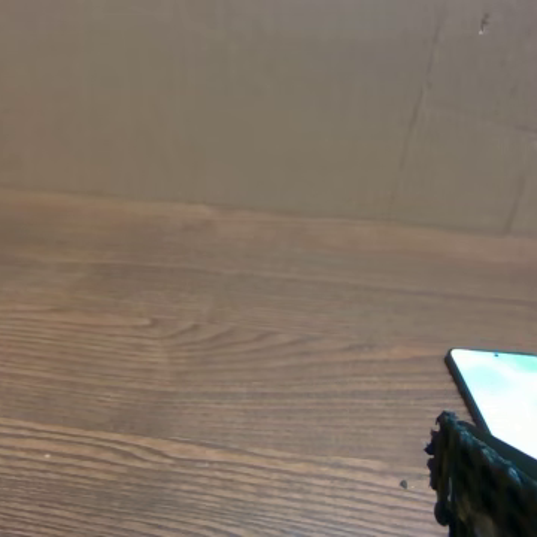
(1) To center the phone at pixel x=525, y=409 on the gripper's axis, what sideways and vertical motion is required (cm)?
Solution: right 21.7 cm, down 15.8 cm
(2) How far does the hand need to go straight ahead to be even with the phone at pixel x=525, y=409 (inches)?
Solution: 7.2 in
